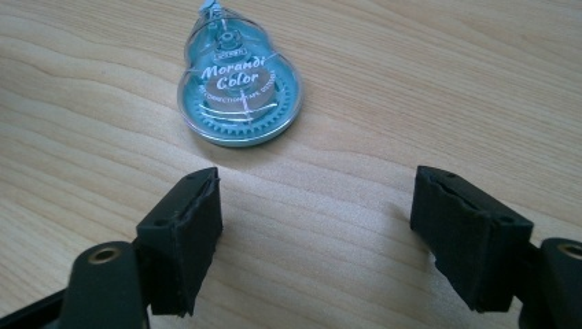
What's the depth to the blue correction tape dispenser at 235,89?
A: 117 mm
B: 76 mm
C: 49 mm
A: 117 mm
